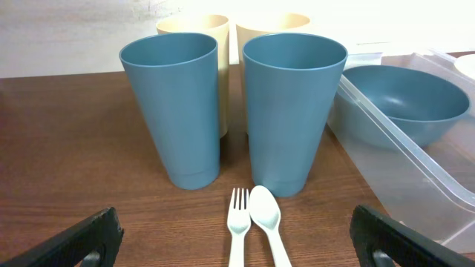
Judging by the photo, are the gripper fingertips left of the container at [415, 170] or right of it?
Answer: Left
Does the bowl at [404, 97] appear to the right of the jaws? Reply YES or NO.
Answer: YES
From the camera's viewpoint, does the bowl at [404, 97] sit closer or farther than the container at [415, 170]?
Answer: Farther
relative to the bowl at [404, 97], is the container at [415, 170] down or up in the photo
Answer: Down
